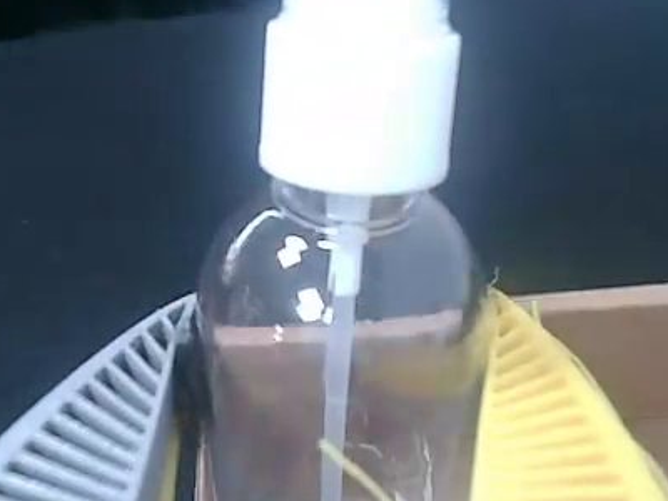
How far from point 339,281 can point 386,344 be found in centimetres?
1.0

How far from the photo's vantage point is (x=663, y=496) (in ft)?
0.300

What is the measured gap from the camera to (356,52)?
85 mm

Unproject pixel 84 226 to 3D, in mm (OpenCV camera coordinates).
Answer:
(-96, -9, 289)

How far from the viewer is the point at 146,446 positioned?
0.318ft

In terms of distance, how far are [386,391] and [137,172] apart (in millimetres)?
233

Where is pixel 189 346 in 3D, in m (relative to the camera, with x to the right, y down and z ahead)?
(-0.022, 0.015, 0.117)

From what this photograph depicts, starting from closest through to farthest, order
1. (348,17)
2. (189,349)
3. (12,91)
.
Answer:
(348,17) → (189,349) → (12,91)

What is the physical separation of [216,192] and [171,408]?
20.2 cm

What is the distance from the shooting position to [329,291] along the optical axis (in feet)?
0.321

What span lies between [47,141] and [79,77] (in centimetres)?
5.0

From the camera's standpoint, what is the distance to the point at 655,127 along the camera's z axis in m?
0.329

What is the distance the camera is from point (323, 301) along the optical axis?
0.323 ft

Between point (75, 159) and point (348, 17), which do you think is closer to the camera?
point (348, 17)

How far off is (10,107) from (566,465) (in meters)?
0.321

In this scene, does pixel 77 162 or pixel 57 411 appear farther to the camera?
pixel 77 162

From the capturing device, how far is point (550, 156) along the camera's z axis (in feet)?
1.044

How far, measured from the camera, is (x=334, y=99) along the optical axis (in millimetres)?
87

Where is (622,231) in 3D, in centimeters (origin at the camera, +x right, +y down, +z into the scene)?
(10.7, -0.7, 28.7)

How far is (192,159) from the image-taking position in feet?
1.038

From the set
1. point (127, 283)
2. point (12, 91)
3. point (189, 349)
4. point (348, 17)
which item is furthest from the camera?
point (12, 91)

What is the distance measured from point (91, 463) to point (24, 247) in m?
0.209

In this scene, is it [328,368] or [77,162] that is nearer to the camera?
[328,368]
